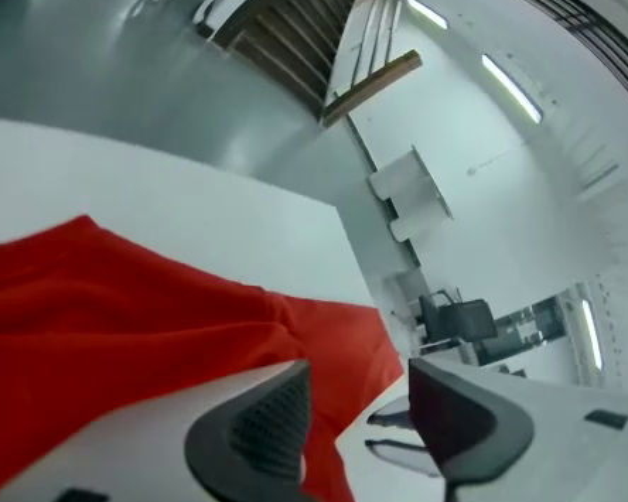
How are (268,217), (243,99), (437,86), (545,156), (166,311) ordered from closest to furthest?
(166,311), (268,217), (243,99), (545,156), (437,86)

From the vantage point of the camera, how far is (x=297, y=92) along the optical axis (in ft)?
6.309

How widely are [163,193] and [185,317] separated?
10.5 centimetres

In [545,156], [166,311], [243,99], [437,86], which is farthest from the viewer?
[437,86]

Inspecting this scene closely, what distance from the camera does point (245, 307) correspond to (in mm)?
162

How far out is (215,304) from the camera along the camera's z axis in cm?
14.7

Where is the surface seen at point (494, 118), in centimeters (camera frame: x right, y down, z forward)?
(236.2, -190.5, 201.2)

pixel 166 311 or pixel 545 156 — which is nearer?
pixel 166 311

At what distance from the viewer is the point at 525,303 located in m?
1.813

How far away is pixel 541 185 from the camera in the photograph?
169.0 cm

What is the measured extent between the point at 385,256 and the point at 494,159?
2038 millimetres

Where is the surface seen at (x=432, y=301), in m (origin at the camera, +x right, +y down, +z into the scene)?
(1.260, 0.556, 2.032)

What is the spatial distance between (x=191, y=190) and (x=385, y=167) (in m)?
2.833

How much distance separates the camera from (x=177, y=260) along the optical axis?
0.155 m

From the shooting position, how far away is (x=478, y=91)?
6.893 ft

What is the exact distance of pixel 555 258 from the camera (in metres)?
1.589

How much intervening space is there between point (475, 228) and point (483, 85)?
7.270 feet

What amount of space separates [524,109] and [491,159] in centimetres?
96.0

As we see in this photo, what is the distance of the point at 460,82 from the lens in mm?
2250

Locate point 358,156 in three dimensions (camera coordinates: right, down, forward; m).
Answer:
(0.608, -1.388, 2.923)

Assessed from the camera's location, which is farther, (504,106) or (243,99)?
(504,106)

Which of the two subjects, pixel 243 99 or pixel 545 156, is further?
pixel 545 156

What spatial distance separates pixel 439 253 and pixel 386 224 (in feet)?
2.730
